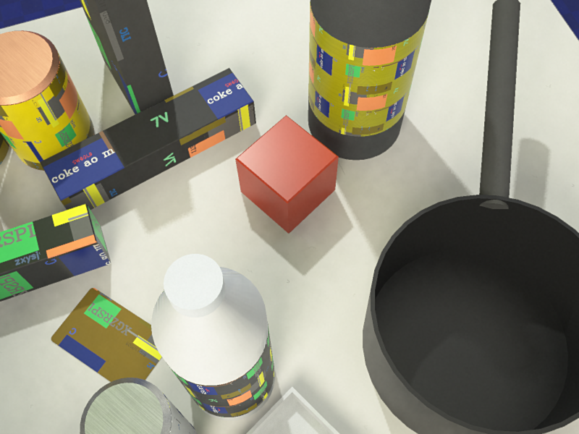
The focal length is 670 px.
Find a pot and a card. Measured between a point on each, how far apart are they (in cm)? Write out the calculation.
Pot: at (480, 295), depth ≈ 55.3 cm
Card: at (108, 338), depth ≈ 54.5 cm
Difference in the image plane ≈ 30.5 cm
Depth difference = 55.3 − 54.5 = 0.8 cm
Straight-line distance = √(difference in the image plane² + depth difference²) = √(30.5² + 0.8²) = 30.5 cm
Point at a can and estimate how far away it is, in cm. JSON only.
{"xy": [38, 99], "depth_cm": 52.8}
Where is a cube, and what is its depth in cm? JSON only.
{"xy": [287, 173], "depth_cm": 54.3}
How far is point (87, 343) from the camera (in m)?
0.544
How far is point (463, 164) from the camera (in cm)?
61.3
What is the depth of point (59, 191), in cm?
56.5
